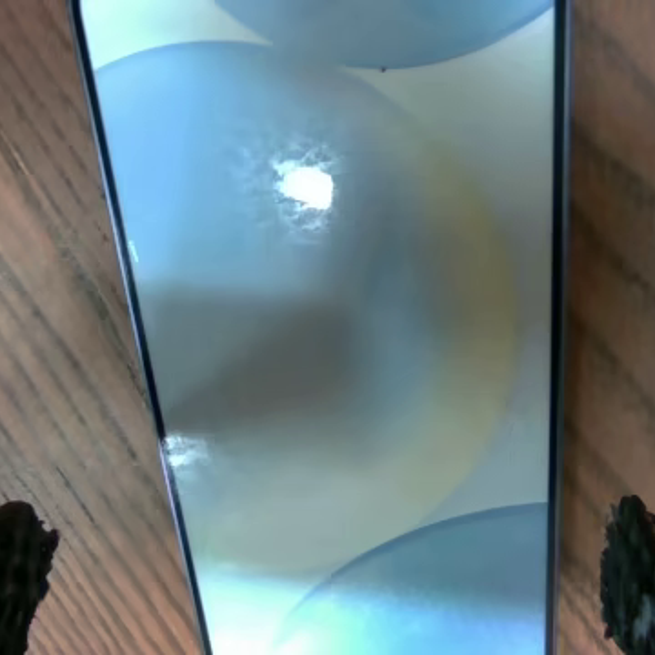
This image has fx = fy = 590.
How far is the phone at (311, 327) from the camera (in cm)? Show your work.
True size ≈ 7.8 cm
Edges: (142, 327), (554, 327)
Apparent size = 554 − 142 = 412 px
Depth = focal length × true size / apparent size = 590 × 7.8 / 412 = 11.2 cm
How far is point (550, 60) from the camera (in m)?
0.10
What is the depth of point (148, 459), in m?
0.13
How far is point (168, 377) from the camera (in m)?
0.12
